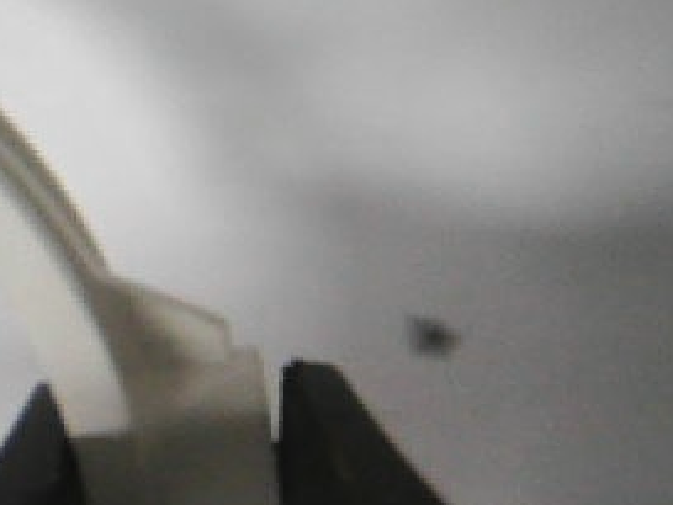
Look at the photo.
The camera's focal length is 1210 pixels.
Query: camera to the surface at 265,183 distance pls
Result: 16.3 cm
Query: Find the real distance, not the image one, between the surface at 501,141 and the surface at 546,272.
Result: 1.9 cm
Query: What is the depth value of the surface at 546,272?
Result: 16.5 cm
Query: Tell me how far it is between the surface at 82,395 and the surface at 415,289.
Result: 7.6 cm
Query: Compare the depth of the surface at 82,395 and the surface at 501,141; which is closer to the camera?
Result: the surface at 82,395
